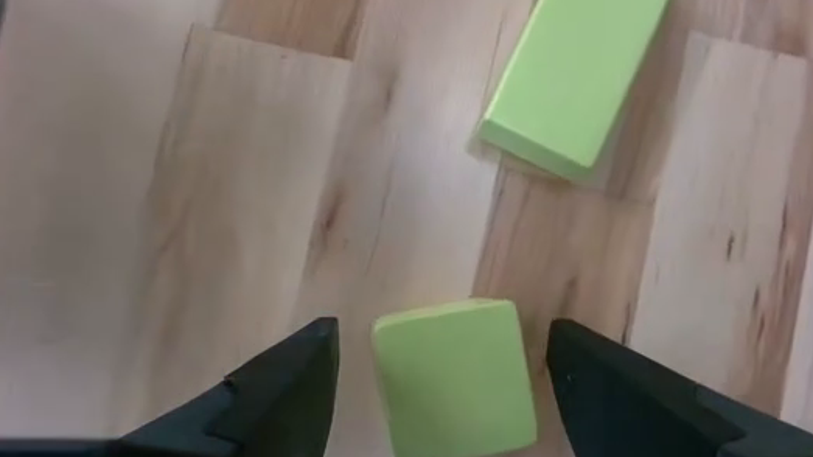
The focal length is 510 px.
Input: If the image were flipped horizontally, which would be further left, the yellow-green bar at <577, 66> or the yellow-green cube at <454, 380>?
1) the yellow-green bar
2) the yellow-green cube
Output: 1
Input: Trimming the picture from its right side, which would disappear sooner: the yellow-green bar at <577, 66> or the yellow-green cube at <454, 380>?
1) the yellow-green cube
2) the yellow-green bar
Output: 2
